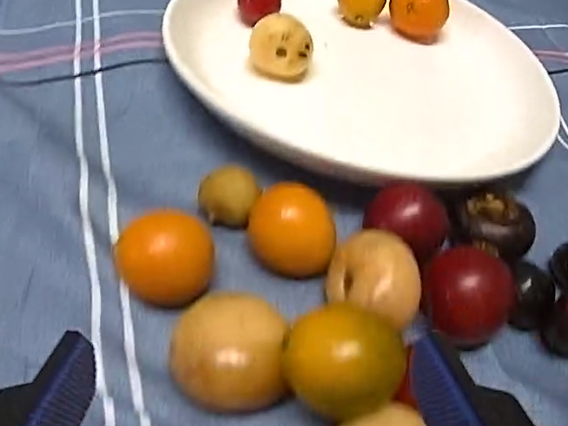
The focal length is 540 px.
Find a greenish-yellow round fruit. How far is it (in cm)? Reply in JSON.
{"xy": [342, 359], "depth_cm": 15.4}
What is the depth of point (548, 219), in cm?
26.5
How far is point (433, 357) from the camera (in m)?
0.101
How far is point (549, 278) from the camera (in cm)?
21.5
